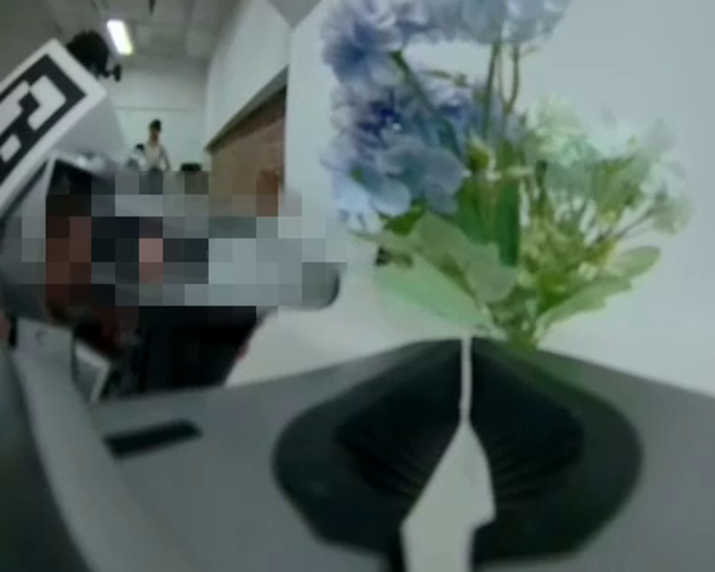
[request] In this picture, how far from the camera is the spot at (x=572, y=82)?
[reply] 31.4 cm
[request] Please tell me the depth of the spot at (x=636, y=28) as seen from the camera.
[reply] 19.5 cm
[request] What's farther from the viewpoint: the spot at (x=316, y=8) or the spot at (x=620, y=116)?
[reply] the spot at (x=316, y=8)
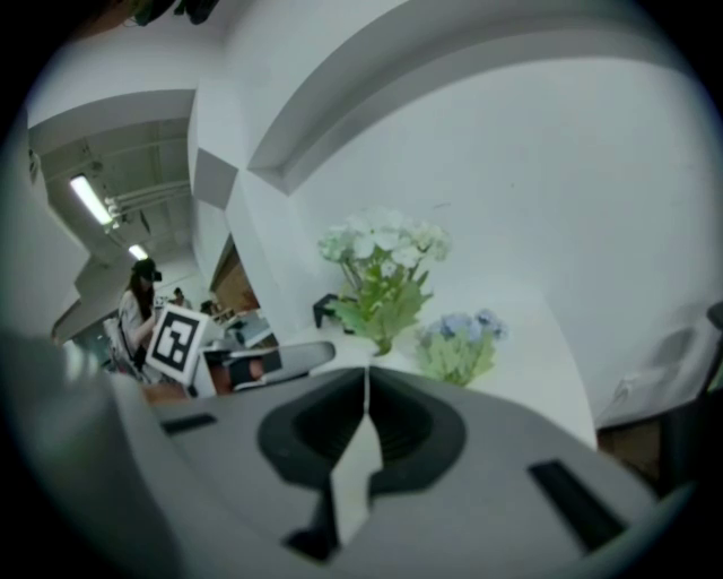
[request] In this picture, how far from the camera is the small blue spray near (x=458, y=340)?
[reply] 23.7 cm
[request] Please tell me the depth of the spot at (x=303, y=155) as seen from the camera.
[reply] 56.5 cm
[request] What's farther from the viewpoint: the spot at (x=398, y=192) or the spot at (x=342, y=204)?
[reply] the spot at (x=342, y=204)
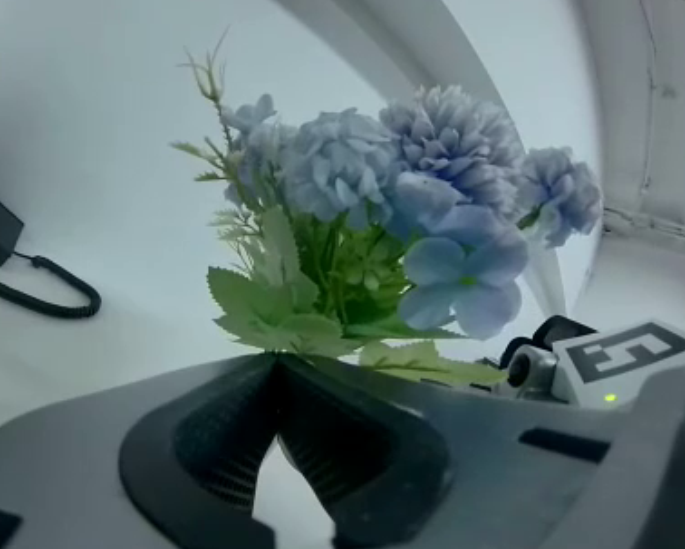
[request] In this picture, how far from the camera is the spot at (x=178, y=310)?
[reply] 41.8 cm
[request] Please tell me the depth of the spot at (x=122, y=307) as seen from the camera.
[reply] 31.4 cm
[request] What's farther from the viewpoint: the spot at (x=352, y=29) or the spot at (x=122, y=144)?
[reply] the spot at (x=352, y=29)
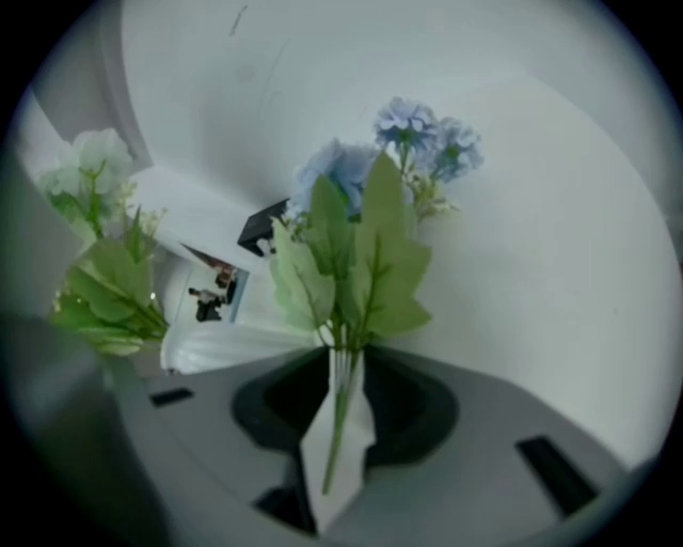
[request] In this picture, how far from the camera is the blue flower near (x=363, y=256)?
[reply] 8.8 cm
[request] Please tell me the depth of the spot at (x=223, y=194) as seen from the camera.
[reply] 47.5 cm
[request] What's farther from the viewpoint: the spot at (x=275, y=146) or the spot at (x=304, y=169)?
[reply] the spot at (x=275, y=146)
